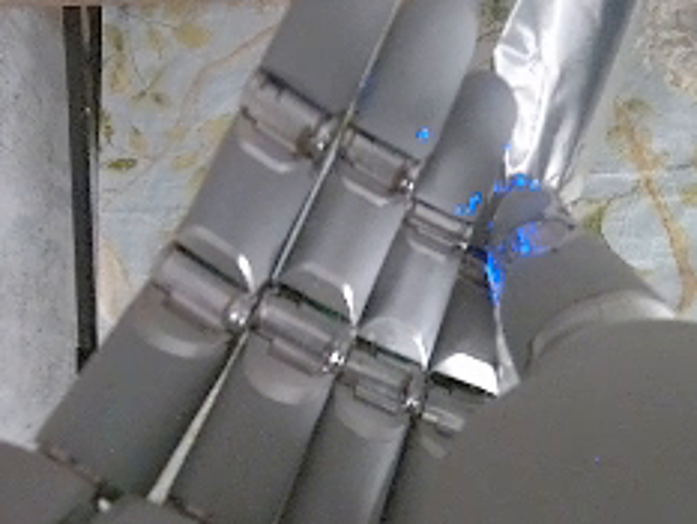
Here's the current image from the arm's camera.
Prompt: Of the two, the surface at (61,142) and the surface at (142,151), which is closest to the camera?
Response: the surface at (142,151)

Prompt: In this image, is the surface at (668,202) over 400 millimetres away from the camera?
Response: yes

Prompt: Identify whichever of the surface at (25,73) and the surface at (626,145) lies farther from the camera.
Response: the surface at (25,73)

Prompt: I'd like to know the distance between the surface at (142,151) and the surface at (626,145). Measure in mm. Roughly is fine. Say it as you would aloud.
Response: four hundred sixty-four millimetres

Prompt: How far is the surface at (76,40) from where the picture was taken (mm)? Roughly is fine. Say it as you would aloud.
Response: seven hundred sixty-one millimetres

